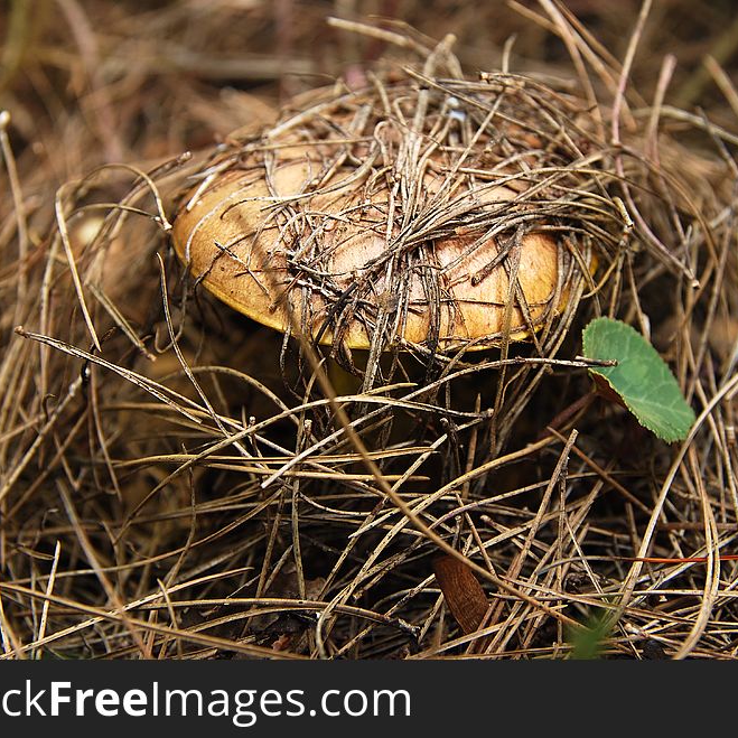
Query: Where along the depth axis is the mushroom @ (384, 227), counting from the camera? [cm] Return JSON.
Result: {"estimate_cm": 21.7}
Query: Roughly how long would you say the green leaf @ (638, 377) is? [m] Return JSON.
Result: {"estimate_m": 0.029}
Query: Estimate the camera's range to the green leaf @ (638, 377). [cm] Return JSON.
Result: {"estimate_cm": 22.6}
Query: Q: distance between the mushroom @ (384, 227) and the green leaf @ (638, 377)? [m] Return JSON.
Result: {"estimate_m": 0.057}
